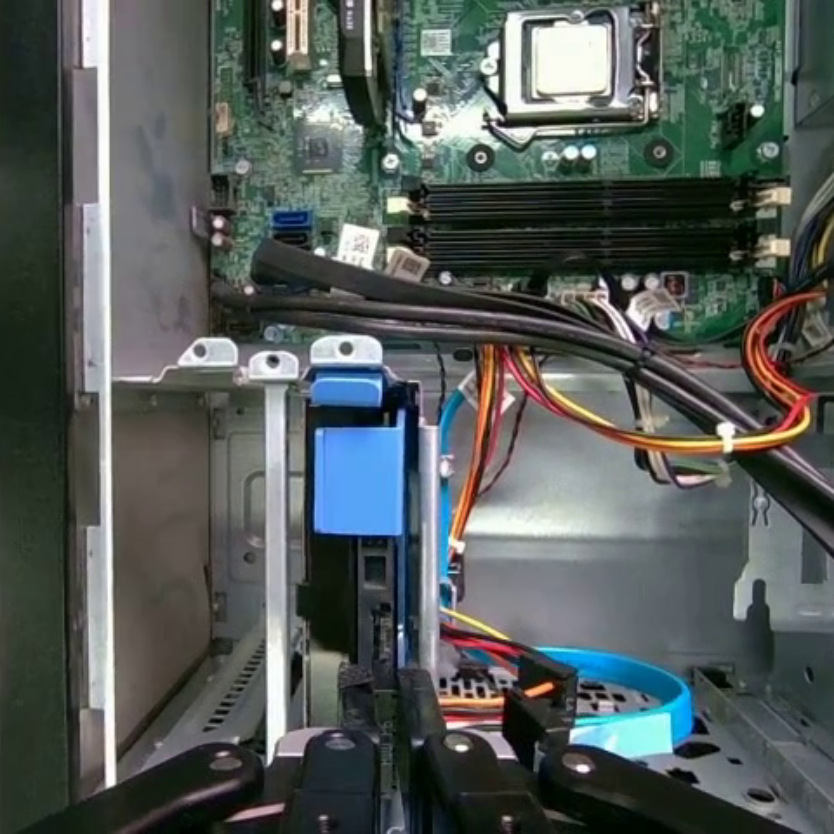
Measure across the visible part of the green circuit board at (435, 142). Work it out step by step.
Actual size ≈ 24.6 cm
Edge pixels: (212, 142), (782, 142)
Apparent size = 782 − 212 = 570 px
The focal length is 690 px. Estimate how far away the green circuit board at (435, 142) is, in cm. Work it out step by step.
Distance = focal length × actual size ÷ apparent size = 690 × 24.6 ÷ 570 = 29.8 cm
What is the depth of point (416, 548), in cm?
17.7
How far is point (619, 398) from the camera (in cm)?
31.1
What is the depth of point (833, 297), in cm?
24.8
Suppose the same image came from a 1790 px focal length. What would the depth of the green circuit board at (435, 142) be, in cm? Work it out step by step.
Distance = focal length × actual size ÷ apparent size = 1790 × 24.6 ÷ 570 = 77.3 cm
